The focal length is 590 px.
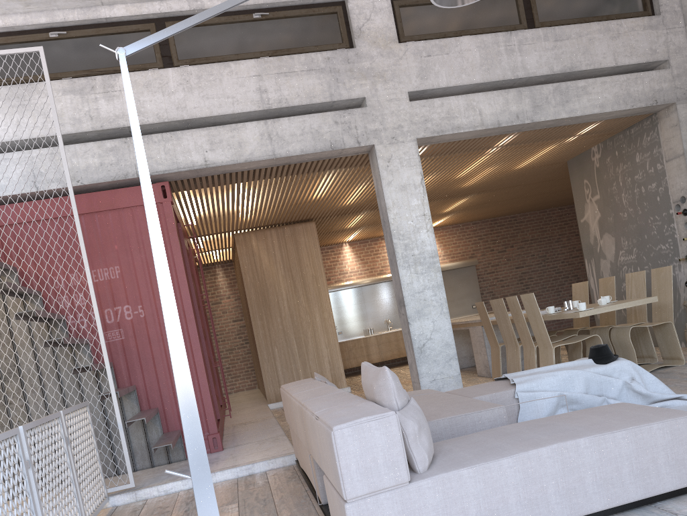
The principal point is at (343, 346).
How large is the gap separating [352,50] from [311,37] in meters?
0.51

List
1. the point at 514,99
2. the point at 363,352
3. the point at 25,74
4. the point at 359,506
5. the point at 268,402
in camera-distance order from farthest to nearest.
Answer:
the point at 363,352, the point at 268,402, the point at 514,99, the point at 25,74, the point at 359,506

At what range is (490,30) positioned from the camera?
23.9 ft

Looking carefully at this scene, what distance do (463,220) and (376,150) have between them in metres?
8.59

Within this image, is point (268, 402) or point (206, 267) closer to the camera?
point (268, 402)

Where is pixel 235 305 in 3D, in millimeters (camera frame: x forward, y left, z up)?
(14387, 2650, 1011)

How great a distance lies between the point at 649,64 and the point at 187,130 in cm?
599

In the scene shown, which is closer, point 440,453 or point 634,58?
point 440,453

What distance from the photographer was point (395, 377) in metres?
3.14

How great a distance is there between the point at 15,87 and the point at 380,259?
9905 millimetres

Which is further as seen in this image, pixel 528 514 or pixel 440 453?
pixel 440 453

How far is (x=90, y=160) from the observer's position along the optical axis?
635 cm

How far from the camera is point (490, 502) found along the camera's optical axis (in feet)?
9.51

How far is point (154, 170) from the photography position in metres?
6.47

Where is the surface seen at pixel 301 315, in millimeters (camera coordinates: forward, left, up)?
(10692, 762, 569)

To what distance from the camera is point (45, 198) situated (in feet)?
21.5

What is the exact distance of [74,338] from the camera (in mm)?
5768

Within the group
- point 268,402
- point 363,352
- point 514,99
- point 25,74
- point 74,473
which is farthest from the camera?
point 363,352

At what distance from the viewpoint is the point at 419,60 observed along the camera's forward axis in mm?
7030

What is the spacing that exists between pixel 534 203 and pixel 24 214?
11713mm

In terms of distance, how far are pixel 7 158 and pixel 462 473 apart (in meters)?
5.90

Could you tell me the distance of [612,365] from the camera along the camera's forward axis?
5146 mm

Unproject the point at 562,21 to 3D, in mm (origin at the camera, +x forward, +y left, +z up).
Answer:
(7457, -2776, 4121)
